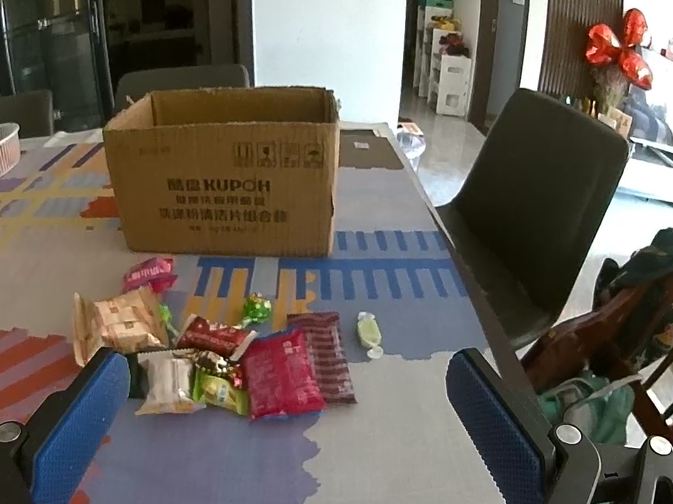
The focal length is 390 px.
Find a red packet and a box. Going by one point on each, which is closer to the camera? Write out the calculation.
Red packet: at (283, 388), depth ≈ 26.0 cm
Box: at (224, 172), depth ≈ 35.8 cm
Comparison: 26.0 < 35.8
Answer: red packet
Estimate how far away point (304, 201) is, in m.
0.372
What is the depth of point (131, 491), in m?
0.203
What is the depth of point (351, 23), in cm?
133.4
